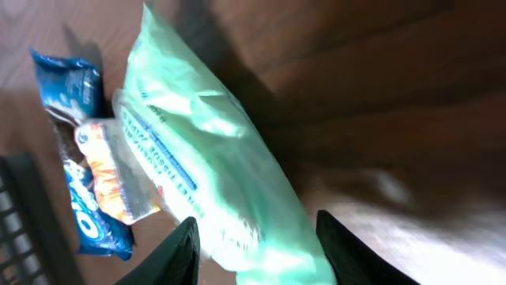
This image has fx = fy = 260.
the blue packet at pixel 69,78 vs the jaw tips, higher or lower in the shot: Higher.
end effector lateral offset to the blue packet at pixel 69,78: Left 13.4 centimeters.
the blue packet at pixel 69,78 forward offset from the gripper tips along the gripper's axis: 11.6 centimeters.
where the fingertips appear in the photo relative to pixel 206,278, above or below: Above.
